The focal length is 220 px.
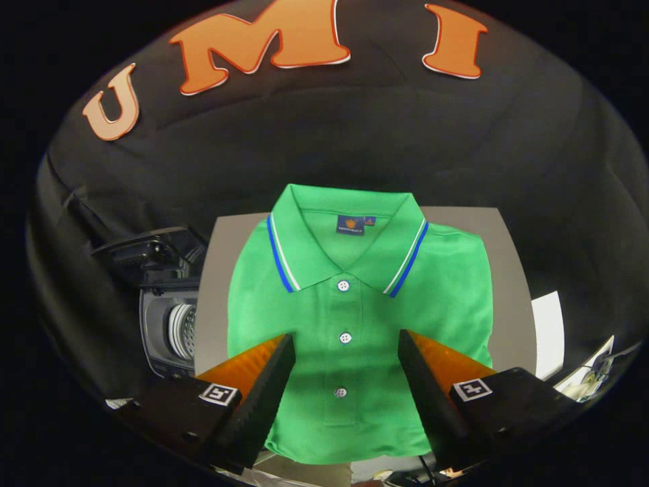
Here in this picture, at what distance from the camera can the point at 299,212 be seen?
0.24 metres

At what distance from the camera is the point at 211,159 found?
54.8 centimetres

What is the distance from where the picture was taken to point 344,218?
0.790 feet

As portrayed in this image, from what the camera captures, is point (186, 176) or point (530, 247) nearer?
point (186, 176)

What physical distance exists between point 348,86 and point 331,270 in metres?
0.45

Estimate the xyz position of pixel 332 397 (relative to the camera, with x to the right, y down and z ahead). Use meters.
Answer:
(0.002, 0.135, 0.131)

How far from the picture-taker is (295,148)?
541 mm

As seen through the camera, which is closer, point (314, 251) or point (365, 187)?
point (314, 251)

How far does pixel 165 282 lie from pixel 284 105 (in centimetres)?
59.7

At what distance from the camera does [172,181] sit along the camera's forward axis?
607mm

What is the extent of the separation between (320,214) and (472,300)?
195 millimetres

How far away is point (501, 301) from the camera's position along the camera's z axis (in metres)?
0.18

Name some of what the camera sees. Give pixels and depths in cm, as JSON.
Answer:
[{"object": "grey tabletop", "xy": [512, 284], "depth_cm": 18.6}, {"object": "green shirt", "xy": [352, 325], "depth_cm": 16.8}, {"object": "black cloth wall", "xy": [340, 134], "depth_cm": 50.0}]

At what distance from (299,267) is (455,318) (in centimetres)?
15.7

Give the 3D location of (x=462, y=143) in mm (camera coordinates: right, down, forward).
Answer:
(380, -335, 480)

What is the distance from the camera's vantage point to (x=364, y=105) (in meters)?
0.41

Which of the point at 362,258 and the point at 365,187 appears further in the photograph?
the point at 365,187

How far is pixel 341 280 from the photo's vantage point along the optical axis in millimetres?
191
